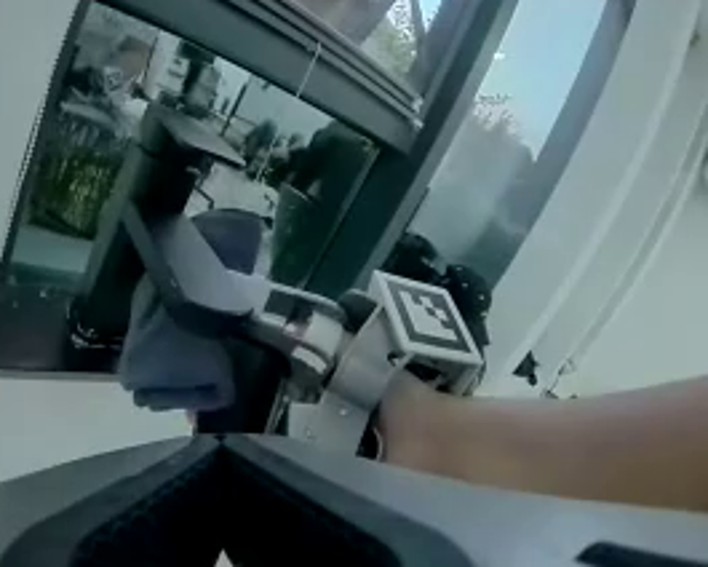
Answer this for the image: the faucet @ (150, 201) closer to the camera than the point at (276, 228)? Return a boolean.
true
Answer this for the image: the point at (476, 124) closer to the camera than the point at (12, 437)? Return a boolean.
false
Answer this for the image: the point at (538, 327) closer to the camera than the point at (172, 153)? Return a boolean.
false
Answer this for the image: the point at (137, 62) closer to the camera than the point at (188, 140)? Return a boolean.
false
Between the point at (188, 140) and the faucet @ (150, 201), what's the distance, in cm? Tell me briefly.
Close to 6.0 cm.
